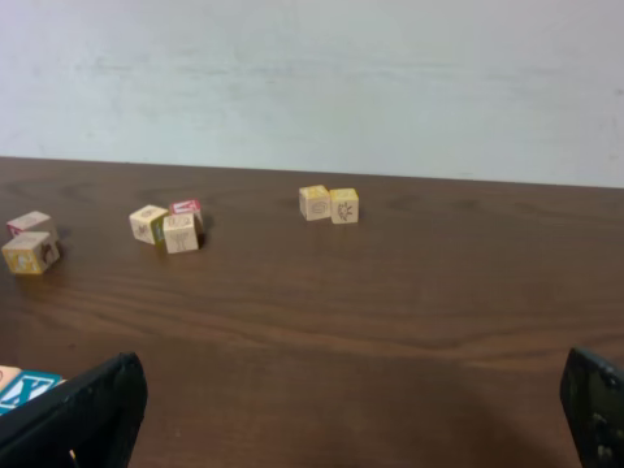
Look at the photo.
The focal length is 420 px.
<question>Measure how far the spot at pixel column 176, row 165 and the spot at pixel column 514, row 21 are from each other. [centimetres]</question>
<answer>It comes to 49.8 cm.</answer>
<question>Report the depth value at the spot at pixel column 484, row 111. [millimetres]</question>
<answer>Somewhere near 530 mm.</answer>
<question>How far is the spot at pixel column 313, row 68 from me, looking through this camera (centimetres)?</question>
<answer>Its depth is about 54.4 cm.</answer>
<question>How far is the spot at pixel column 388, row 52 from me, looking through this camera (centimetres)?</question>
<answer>About 51.8 cm from the camera.</answer>
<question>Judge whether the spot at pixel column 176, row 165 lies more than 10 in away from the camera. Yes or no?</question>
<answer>yes</answer>
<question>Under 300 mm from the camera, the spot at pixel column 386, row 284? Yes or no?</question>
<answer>no</answer>
